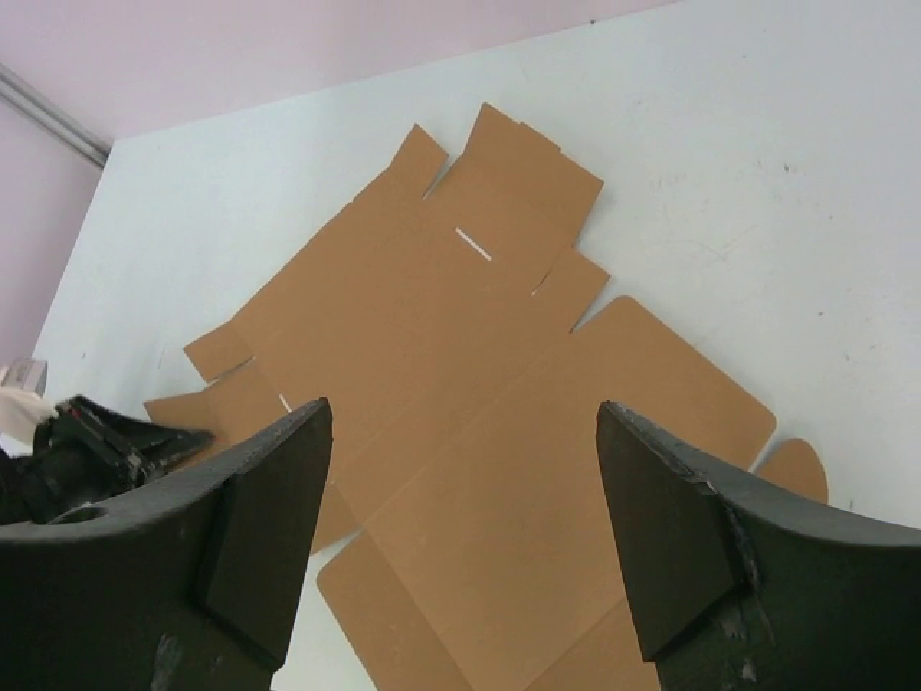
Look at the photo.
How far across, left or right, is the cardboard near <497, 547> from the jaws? 29 millimetres to the right, more or less.
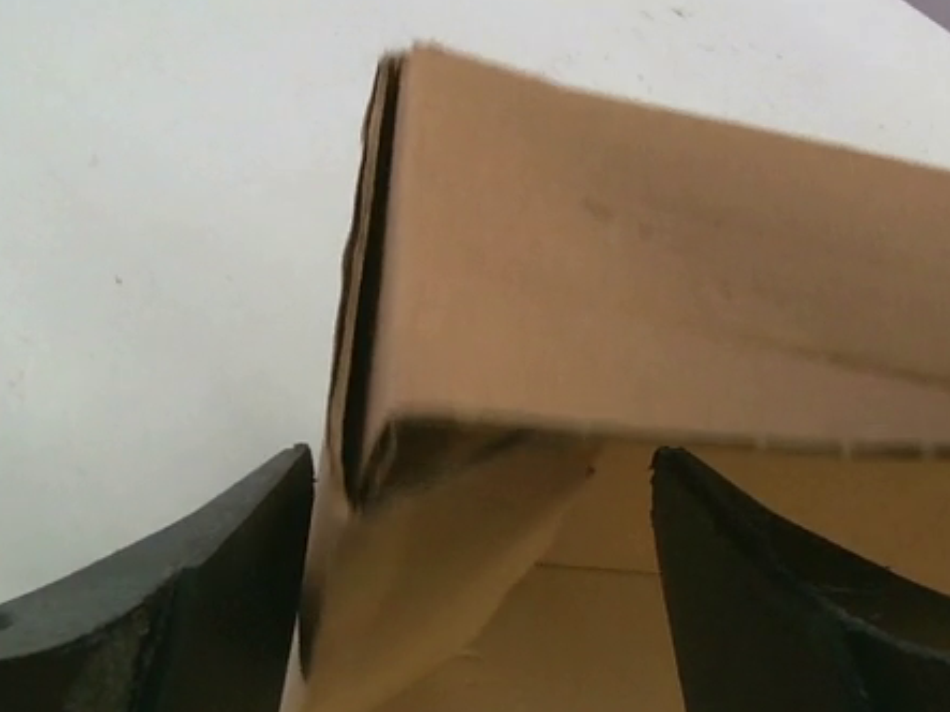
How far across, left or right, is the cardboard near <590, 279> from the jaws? 13 millimetres to the right, more or less.
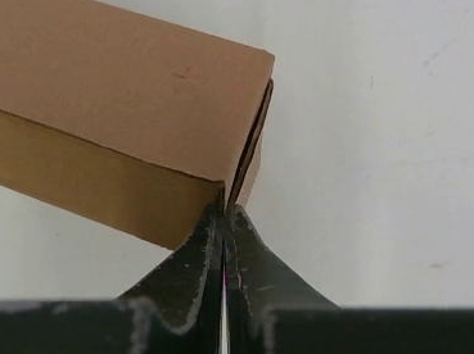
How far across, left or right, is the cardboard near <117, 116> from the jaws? 32 millimetres to the left, more or less.
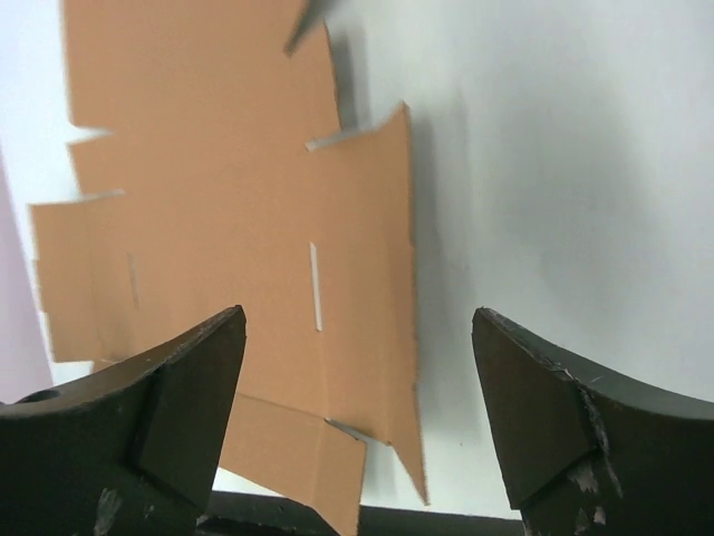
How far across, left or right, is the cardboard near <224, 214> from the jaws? 108 millimetres to the left, more or less.
